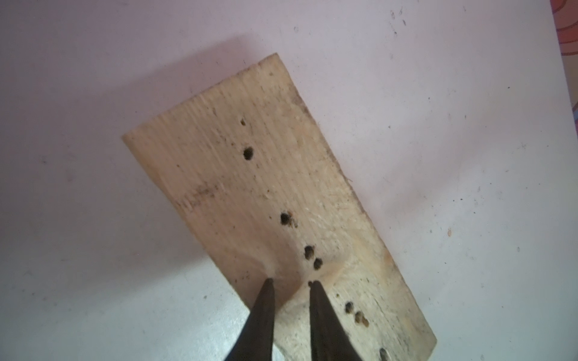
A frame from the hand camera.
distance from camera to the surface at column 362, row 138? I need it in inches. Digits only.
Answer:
6.5
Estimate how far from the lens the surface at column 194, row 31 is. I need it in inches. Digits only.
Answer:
5.0
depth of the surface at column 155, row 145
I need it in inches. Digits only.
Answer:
3.4
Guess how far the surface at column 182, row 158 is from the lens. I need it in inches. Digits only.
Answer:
3.5
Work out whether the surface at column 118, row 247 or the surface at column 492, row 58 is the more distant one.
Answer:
surface at column 492, row 58
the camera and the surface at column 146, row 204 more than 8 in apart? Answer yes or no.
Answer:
no
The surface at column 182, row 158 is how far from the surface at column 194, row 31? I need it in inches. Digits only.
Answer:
3.4
